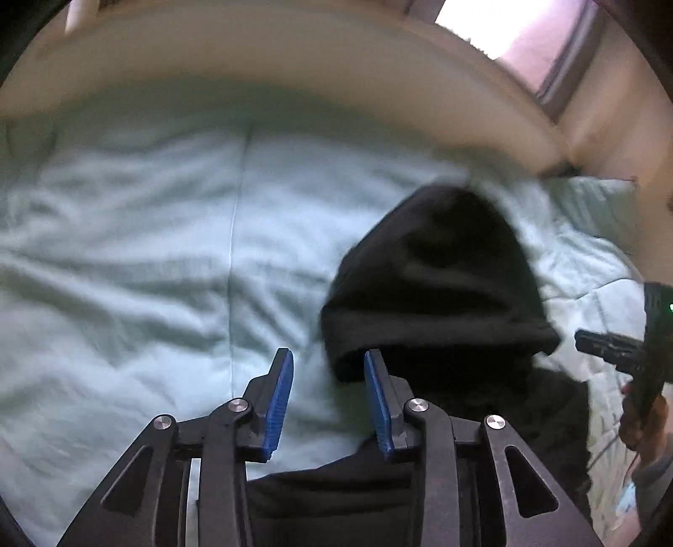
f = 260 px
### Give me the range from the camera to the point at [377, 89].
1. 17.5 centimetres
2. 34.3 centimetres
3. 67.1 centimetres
2

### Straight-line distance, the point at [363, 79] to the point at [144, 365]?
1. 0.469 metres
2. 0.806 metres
1

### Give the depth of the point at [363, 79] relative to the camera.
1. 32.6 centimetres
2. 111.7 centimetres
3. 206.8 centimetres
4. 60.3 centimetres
1

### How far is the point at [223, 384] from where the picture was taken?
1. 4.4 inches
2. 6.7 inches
2

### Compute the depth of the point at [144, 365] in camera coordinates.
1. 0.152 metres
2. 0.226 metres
1

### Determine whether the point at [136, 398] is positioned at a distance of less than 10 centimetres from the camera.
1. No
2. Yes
1

